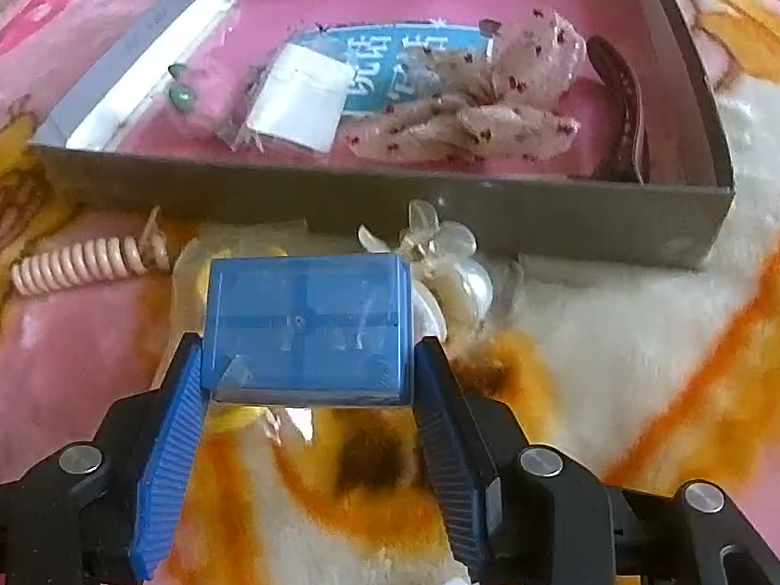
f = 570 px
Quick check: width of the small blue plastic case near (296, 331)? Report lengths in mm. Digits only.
40
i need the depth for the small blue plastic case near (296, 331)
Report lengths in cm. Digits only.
10.7
